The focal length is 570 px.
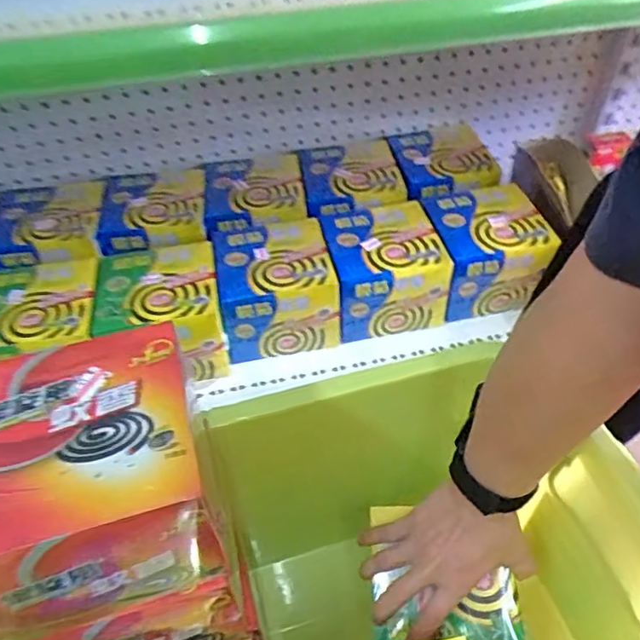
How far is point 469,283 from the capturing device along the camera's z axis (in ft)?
2.245

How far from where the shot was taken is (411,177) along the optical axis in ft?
2.584

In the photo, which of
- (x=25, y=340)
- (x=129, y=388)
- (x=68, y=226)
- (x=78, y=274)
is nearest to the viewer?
(x=129, y=388)

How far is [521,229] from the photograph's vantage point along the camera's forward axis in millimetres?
691

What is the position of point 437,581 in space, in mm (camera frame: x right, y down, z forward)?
(99, 219, 471)

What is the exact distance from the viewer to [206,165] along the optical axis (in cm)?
82.4

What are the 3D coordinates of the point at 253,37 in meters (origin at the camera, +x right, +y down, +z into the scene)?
(-0.045, -0.191, 0.389)

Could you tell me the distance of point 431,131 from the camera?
87.3 centimetres

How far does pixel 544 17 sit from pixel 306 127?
17.47 inches

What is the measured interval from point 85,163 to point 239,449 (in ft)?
1.663

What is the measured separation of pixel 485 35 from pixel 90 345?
1.158ft

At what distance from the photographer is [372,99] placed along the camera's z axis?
82.1 cm

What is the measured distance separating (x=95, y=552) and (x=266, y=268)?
421 millimetres

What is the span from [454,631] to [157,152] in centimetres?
68.9

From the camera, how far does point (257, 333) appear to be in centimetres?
66.7

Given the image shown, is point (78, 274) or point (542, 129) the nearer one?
point (78, 274)

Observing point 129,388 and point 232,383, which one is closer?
point 129,388

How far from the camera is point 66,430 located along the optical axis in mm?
309

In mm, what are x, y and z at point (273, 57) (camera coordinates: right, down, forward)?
(-32, -181, 396)

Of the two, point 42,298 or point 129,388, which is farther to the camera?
point 42,298

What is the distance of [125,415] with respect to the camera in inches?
12.40

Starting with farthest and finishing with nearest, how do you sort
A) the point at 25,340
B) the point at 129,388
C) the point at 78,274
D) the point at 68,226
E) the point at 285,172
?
1. the point at 285,172
2. the point at 68,226
3. the point at 78,274
4. the point at 25,340
5. the point at 129,388

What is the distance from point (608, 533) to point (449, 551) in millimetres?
125
